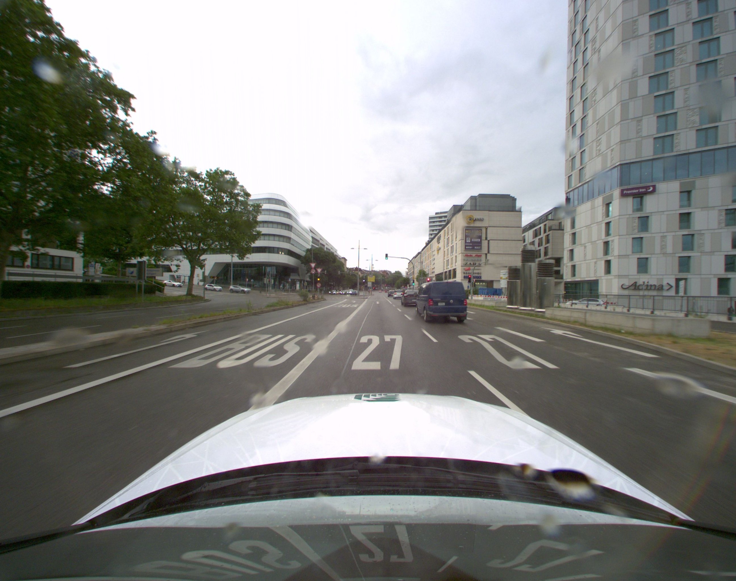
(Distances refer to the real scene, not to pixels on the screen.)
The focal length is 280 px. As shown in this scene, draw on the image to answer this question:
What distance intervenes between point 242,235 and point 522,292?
36.4 m

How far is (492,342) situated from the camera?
8069mm

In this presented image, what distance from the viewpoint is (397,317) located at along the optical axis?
15.5m

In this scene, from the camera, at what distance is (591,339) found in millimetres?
8245

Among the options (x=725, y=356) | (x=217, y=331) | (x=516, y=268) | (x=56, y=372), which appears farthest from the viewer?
(x=516, y=268)

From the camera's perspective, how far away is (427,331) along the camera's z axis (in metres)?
10.2

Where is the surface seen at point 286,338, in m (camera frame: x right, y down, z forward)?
(-2.80, 1.57, 8.87)

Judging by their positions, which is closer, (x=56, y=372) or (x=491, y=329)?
(x=56, y=372)

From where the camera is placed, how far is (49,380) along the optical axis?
15.4ft

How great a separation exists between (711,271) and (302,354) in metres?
53.7

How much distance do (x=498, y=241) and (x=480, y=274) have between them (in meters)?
8.90

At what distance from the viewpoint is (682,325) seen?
867 centimetres

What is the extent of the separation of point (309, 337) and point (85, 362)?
5.14 metres

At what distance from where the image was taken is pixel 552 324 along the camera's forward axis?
12076mm

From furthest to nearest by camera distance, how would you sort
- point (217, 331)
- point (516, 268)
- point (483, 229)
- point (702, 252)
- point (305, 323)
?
point (483, 229) → point (702, 252) → point (516, 268) → point (305, 323) → point (217, 331)

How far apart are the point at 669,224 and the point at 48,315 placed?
210 feet

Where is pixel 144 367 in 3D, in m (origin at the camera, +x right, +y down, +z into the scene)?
(-4.46, 1.51, 5.36)

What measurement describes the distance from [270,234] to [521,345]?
260ft

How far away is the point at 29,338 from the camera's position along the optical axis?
371 inches

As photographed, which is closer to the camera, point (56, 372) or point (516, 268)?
point (56, 372)

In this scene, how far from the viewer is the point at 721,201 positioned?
115 ft

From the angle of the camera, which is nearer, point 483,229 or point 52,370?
point 52,370

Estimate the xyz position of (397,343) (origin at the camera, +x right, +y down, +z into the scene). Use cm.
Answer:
(70, 155, 794)
